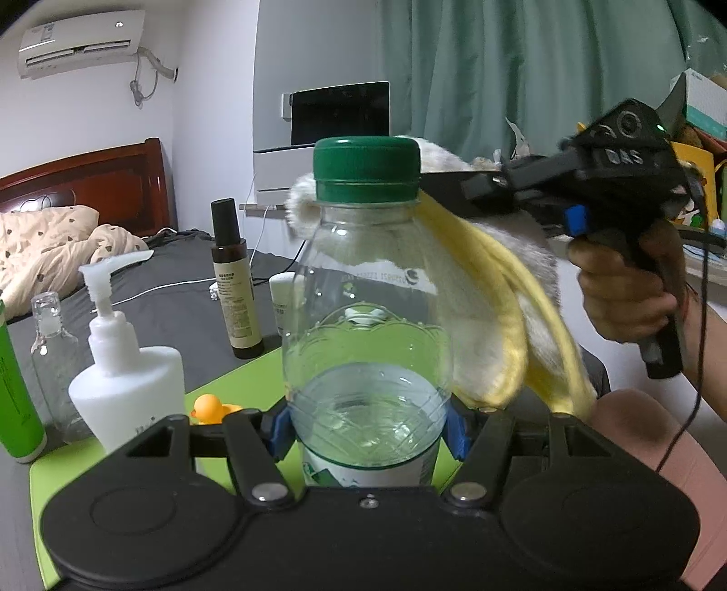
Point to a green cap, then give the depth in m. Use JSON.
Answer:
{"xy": [366, 168], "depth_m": 0.097}

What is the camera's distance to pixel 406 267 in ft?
0.324

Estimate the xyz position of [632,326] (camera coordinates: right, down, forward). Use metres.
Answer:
(0.154, 0.008, 0.156)

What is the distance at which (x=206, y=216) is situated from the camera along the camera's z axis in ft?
4.428

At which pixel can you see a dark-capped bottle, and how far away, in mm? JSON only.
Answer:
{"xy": [236, 282], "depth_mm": 368}

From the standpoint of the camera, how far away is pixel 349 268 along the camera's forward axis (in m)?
0.097

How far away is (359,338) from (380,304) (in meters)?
0.011

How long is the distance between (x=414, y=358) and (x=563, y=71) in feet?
3.813

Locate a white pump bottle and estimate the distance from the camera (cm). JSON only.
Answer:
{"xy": [123, 364], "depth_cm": 13.1}

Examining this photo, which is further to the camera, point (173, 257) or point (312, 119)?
point (173, 257)

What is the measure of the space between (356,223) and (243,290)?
30.9 centimetres

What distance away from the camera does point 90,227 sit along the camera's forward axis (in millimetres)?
885

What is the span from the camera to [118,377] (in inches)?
5.07

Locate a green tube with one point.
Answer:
(14, 391)

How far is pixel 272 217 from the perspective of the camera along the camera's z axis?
0.917 meters

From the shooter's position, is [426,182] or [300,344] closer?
[300,344]

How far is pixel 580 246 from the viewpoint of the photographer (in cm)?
16.2

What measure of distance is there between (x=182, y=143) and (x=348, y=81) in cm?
100.1

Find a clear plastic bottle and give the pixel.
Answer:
(366, 318)

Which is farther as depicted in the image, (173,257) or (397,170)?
(173,257)

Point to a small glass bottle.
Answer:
(50, 346)

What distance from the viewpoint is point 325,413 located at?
10.2 cm

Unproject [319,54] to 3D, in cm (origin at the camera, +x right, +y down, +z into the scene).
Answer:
(-18.7, -92.5, 94.3)
